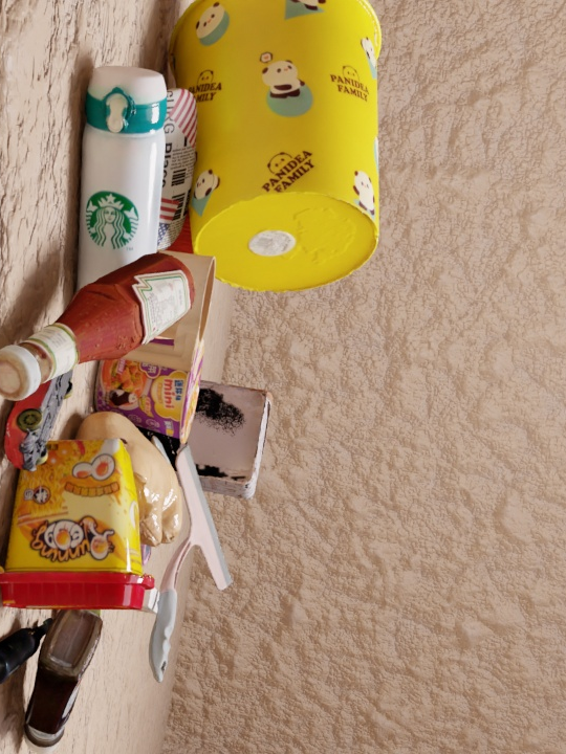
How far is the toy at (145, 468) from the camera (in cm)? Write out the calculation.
Edge pixels: (94, 412), (175, 539)
Actual span ≈ 14.1 cm
Span in the image = √((175 − 94)² + (539 − 412)²) = 151 px
Focal length ≈ 960 px
Distance from the camera = focal length × actual span / span in the image = 960 × 14.1 / 151 = 89.6 cm
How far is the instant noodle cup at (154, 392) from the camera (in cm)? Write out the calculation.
Edge pixels: (94, 397), (197, 397)
Actual span ≈ 10.7 cm
Span in the image = 197 − 94 = 103 px
Distance from the camera = focal length × actual span / span in the image = 960 × 10.7 / 103 = 99.7 cm
